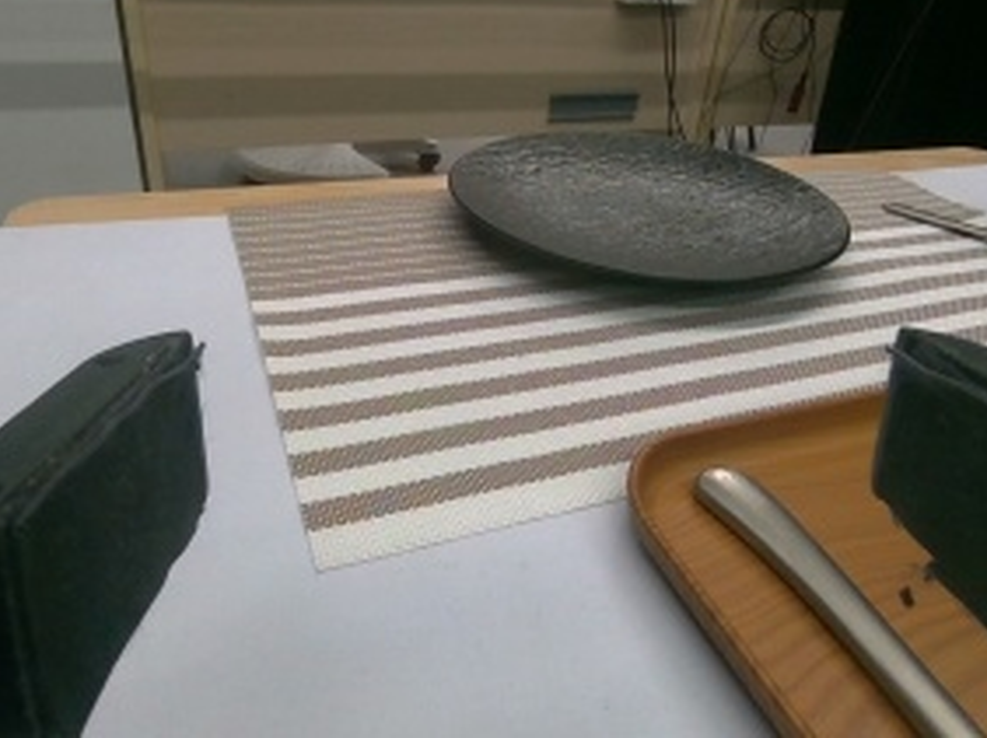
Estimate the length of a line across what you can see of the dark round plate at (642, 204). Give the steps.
Physical size ~ 20.1 cm
Edge pixels: (454, 168), (845, 246)
Size in the image = sqrt((845 - 454)**2 + (246 - 168)**2) = 399 px
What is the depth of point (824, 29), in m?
1.705
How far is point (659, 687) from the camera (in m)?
0.177
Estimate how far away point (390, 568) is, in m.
0.203
